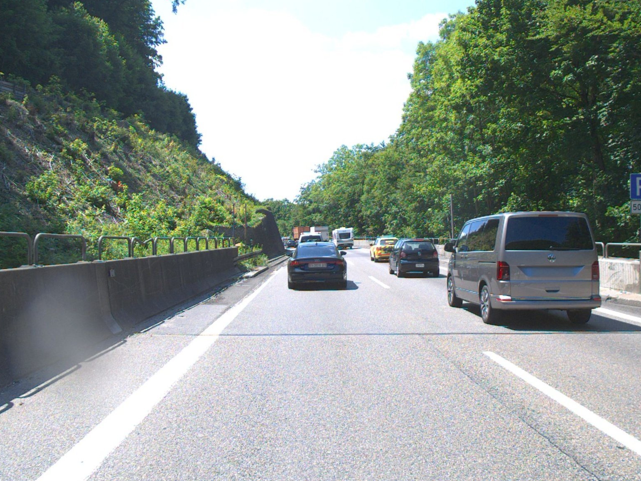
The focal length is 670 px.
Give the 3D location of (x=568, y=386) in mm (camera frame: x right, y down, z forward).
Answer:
(2599, 1455, 7066)

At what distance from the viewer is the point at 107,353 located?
904 cm

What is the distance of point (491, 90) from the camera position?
30.0 meters

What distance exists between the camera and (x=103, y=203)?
36.0 m

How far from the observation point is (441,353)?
9164 mm

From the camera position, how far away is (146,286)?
1361 cm

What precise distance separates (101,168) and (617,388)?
129ft

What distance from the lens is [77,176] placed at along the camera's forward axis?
38.2 m

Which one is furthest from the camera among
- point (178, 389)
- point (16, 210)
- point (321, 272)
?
point (16, 210)

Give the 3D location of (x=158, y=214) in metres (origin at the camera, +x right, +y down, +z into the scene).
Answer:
(-9.72, -1.50, 40.26)

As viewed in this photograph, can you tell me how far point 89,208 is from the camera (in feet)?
114

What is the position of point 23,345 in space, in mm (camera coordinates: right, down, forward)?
(-3362, 1126, 7564)

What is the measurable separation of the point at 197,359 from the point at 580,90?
25.3m

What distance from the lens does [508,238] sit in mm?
11119

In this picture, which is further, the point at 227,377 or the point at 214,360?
the point at 214,360

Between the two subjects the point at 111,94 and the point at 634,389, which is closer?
the point at 634,389

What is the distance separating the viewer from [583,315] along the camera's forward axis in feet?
39.2

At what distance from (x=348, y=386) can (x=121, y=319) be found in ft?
18.5

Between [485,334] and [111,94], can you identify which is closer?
[485,334]

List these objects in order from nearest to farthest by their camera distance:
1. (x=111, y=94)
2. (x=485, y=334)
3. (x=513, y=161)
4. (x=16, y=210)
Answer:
1. (x=485, y=334)
2. (x=16, y=210)
3. (x=513, y=161)
4. (x=111, y=94)

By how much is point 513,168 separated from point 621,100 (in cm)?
1025

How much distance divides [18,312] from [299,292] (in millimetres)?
12980

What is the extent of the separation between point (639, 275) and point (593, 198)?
54.2ft
